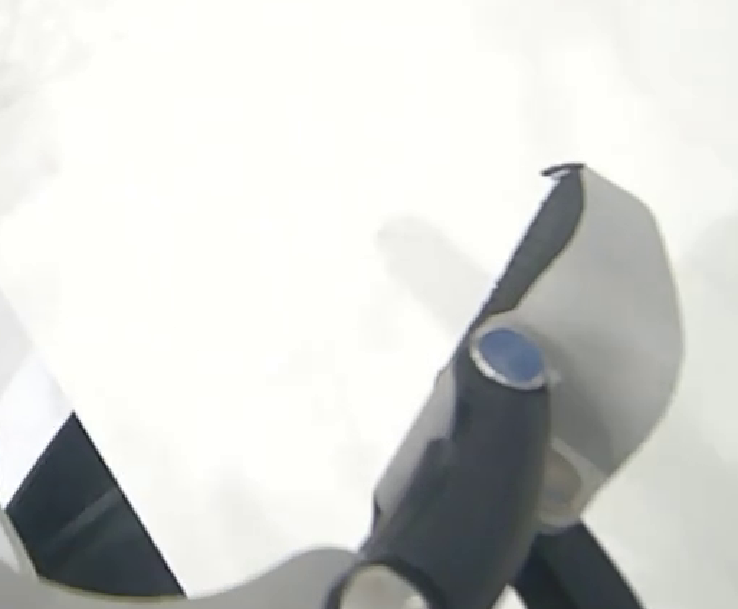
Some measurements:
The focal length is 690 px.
Question: For this image, determine the depth of the spot at (19,261).
Answer: 349 mm

Question: For this image, determine the depth of the spot at (417,560).
Answer: 70 mm

Question: For this image, determine the depth of the spot at (502,552).
Answer: 74 mm

Question: For this image, determine the depth of the spot at (302,209).
Answer: 275 mm

Question: For this image, determine the depth of the spot at (373,337).
Answer: 266 mm

Question: For this image, determine the depth of the spot at (630,118).
Answer: 228 mm

